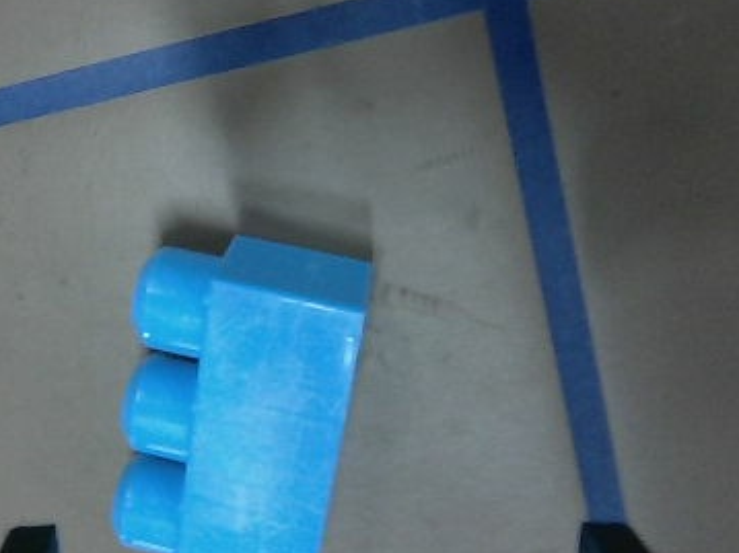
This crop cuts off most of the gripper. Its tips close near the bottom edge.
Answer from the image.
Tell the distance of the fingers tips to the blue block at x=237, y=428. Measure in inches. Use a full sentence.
The straight-line distance between the gripper tips and the blue block at x=237, y=428 is 3.1 in.
